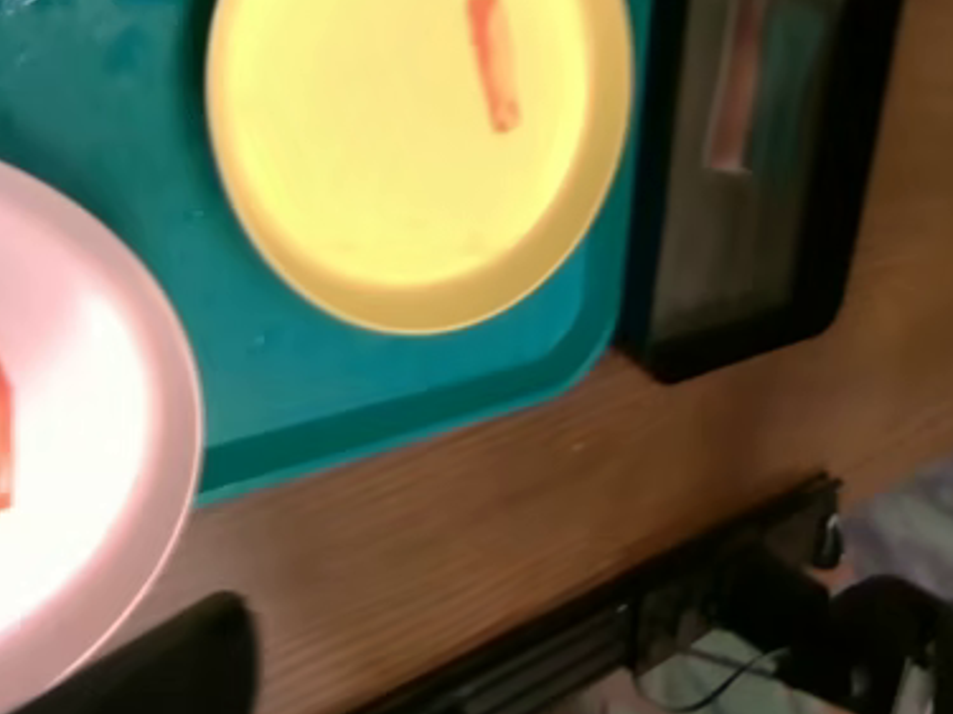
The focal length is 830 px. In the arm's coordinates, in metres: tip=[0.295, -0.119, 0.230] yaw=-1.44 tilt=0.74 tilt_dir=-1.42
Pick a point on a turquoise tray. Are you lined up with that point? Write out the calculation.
Turquoise tray: at (34, 62)
Going straight down, the gripper lands at: (91, 215)
Offset right in the picture ≈ -0.002 m
Offset up in the picture ≈ 0.041 m
Picture right, in the arm's axes = (cos(yaw), sin(yaw)) = (cos(-1.44), sin(-1.44)) = (0.130, -0.991)
Picture up, in the arm's axes = (-sin(yaw), cos(yaw)) = (0.991, 0.130)
Move = offset right × picture right + offset up × picture up = -0.002 × (0.130, -0.991) + 0.041 × (0.991, 0.130) = (0.040, 0.007) m
Target = tip + move = (0.295, -0.119) + (0.040, 0.007) = (0.335, -0.112) m
Distance to move = √(0.040² + 0.007²) = 0.041 m
Lined up (within 0.02 m)? 0.041 ≥ 0.02, so no
